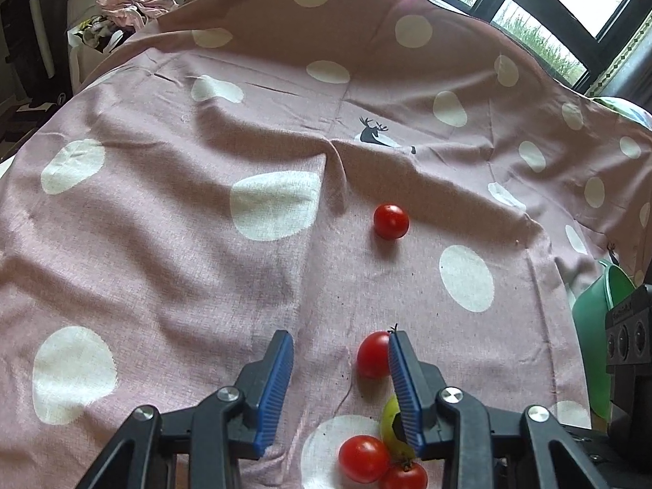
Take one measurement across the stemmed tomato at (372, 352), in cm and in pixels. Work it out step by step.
Real size ≈ 2.9 cm
Opposite edges: (372, 332), (373, 380)
Apparent size = √((373 - 372)² + (380 - 332)²) = 48 px
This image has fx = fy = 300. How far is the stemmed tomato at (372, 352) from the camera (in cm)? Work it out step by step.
Distance = focal length × real size / apparent size = 300 × 2.9 / 48 = 18.1 cm
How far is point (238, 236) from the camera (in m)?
0.18
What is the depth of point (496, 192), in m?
0.36
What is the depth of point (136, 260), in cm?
15.6
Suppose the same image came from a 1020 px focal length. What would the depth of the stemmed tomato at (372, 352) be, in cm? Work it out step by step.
Distance = focal length × real size / apparent size = 1020 × 2.9 / 48 = 61.6 cm
